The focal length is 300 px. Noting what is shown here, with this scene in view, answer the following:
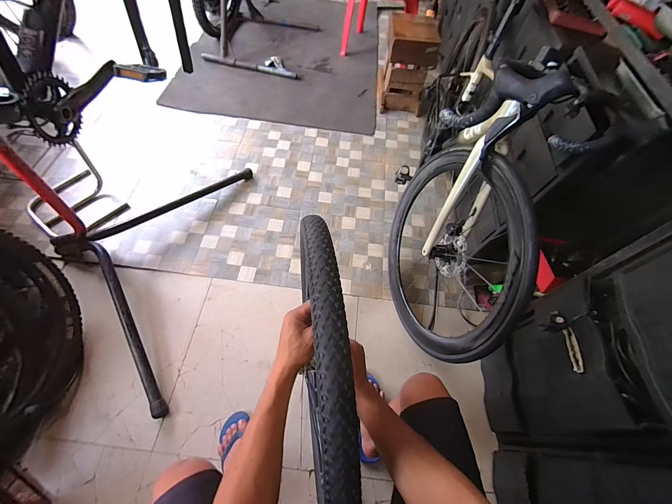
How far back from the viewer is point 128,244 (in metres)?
1.247

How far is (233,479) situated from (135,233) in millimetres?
1219

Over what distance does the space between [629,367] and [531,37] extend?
3.443 feet

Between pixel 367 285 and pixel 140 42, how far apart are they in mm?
1140

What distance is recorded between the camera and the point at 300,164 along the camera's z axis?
4.942 feet

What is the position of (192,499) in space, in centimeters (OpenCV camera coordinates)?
(-22.6, 39.0, 47.7)

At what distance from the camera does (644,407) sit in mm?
539

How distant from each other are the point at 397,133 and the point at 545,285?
1.083 meters

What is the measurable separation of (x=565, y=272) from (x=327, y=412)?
36.37 inches

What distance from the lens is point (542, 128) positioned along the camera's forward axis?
35.84 inches

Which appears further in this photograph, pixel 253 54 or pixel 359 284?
pixel 253 54

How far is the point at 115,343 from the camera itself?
3.372 feet

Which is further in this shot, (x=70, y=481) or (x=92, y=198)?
(x=92, y=198)

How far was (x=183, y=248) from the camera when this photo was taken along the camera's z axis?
4.128 feet

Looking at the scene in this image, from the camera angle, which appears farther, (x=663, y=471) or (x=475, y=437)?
(x=475, y=437)

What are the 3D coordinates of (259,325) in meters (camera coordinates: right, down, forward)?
(-0.285, 0.274, 1.130)

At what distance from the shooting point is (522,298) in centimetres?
68.4

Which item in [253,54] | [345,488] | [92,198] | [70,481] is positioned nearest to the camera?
[345,488]

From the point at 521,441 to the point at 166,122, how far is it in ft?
6.665

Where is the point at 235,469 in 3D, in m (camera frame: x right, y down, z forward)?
(-0.132, 0.286, 0.398)

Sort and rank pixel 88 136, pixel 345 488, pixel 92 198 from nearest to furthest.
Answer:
pixel 345 488
pixel 92 198
pixel 88 136

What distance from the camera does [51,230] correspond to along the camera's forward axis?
125.0 centimetres

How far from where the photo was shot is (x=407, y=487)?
0.422 metres
